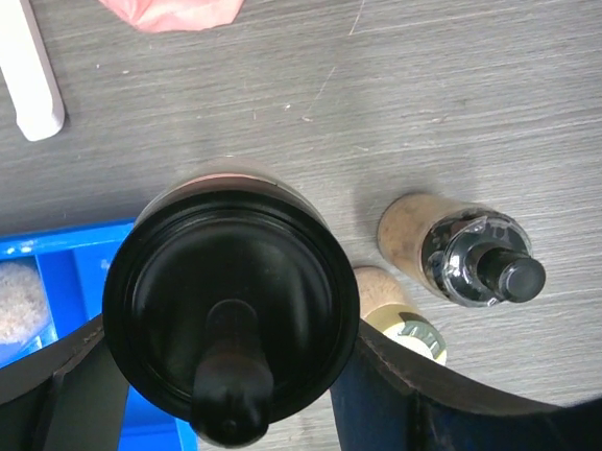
Planning a pinch grasp: is the beige black-capped bottle at [455, 244] narrower than the 2.6 centimeters finger gap?
(1) Yes
(2) No
(2)
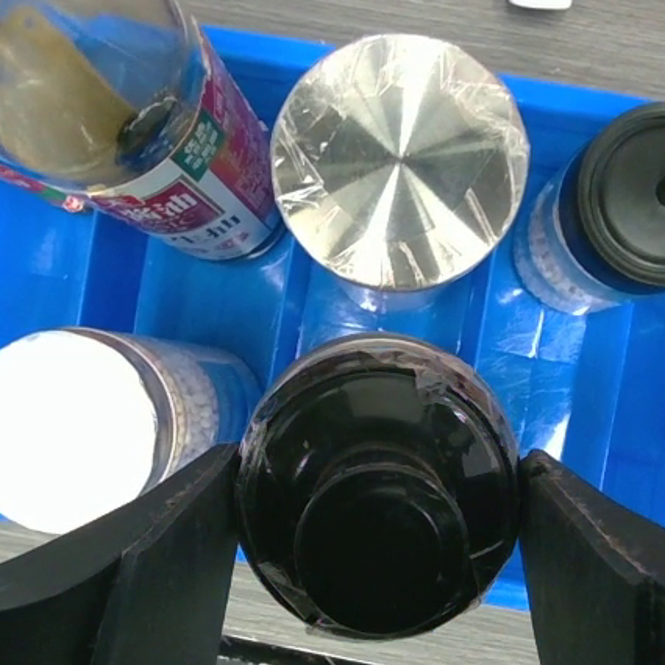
Planning a pinch grasp: is the foil-wrapped silver-lidded jar at [400, 136] narrower than the 5.3 centimeters finger gap?
(1) Yes
(2) No
(2)
